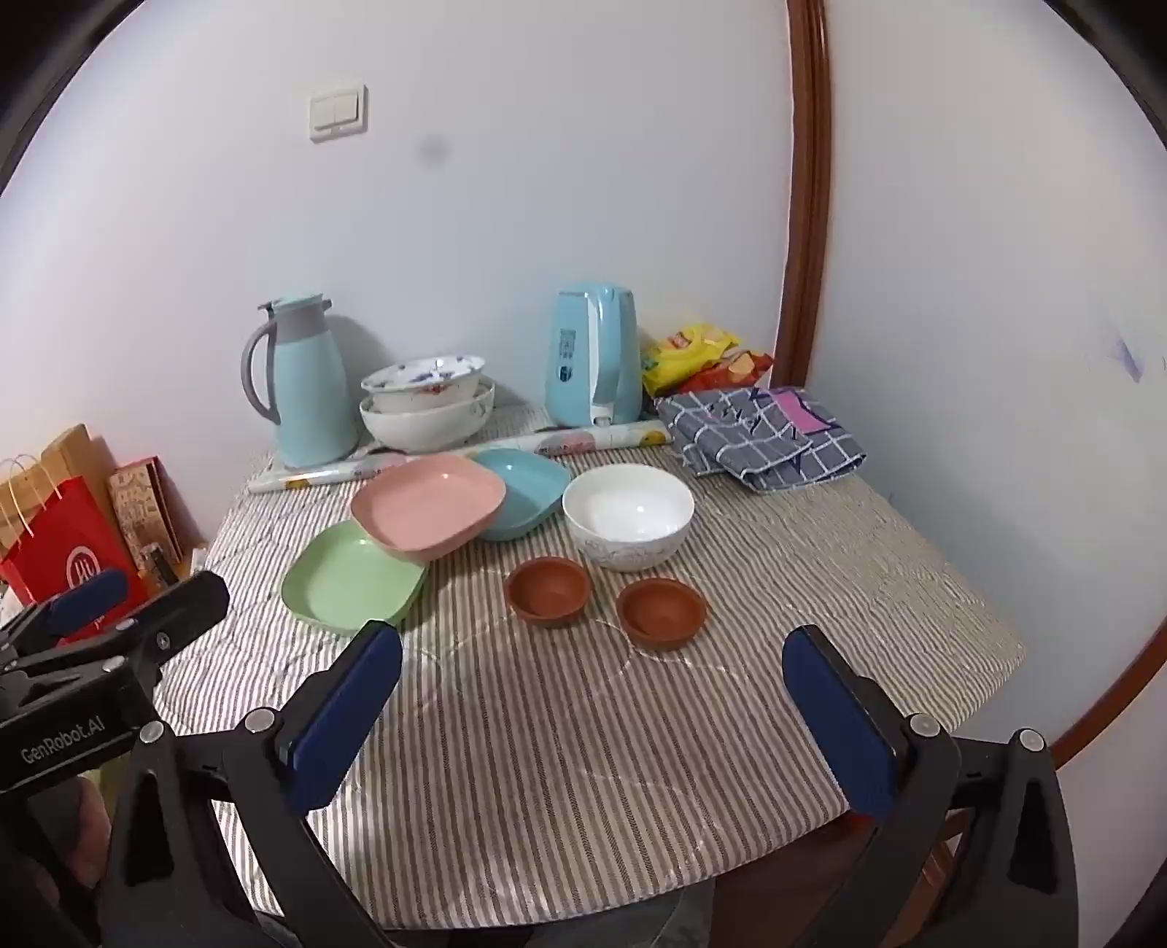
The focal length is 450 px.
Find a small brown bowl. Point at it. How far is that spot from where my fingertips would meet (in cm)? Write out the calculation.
Where the fingertips would meet: at (595, 620), depth ~ 12.9 cm
Small brown bowl: at (548, 591), depth ~ 38.6 cm
Ahead = object depth - fingertip depth = 38.6 - 12.9 = 25.7 cm
Right of the fingertips ~ -3.9 cm
Down from the fingertips ~ 4.6 cm
Total distance = sqrt(ahead**2 + right**2 + down**2) = sqrt(25.7**2 + (-3.9)**2 + 4.6**2) = 26.4 cm
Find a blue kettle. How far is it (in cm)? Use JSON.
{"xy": [310, 413], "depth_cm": 51.8}
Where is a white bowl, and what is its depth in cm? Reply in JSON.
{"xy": [629, 515], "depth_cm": 45.9}
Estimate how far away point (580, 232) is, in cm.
61.7
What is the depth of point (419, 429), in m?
0.524
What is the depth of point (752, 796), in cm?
24.0
